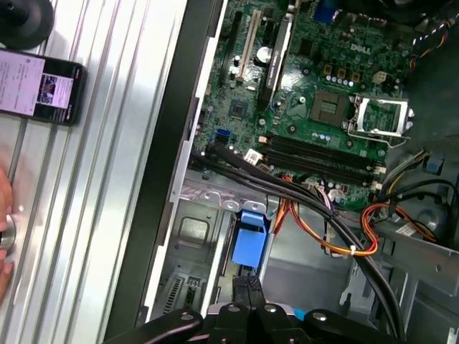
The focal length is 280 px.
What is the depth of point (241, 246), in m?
0.21
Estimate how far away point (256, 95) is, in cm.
35.4
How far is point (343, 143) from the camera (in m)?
0.36
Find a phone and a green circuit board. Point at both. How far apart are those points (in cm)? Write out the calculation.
Phone: at (41, 87), depth ≈ 34.8 cm
Green circuit board: at (335, 59), depth ≈ 35.6 cm
Difference in the image plane ≈ 36.9 cm
Depth difference = 35.6 - 34.8 = 0.8 cm
Straight-line distance = √(difference in the image plane² + depth difference²) = √(36.9² + 0.8²) = 36.9 cm
